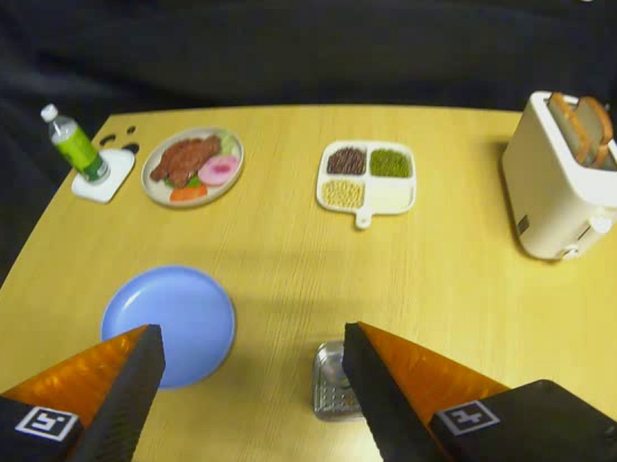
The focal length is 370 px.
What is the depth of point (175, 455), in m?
0.330
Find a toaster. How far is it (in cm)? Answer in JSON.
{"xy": [566, 179], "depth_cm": 30.8}
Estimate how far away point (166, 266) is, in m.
0.514
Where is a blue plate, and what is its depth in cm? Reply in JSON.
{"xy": [179, 311], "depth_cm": 48.1}
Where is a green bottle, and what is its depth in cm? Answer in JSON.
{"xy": [75, 143], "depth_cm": 64.1}
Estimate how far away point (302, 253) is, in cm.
52.0
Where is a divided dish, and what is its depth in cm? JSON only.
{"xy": [367, 179], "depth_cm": 56.6}
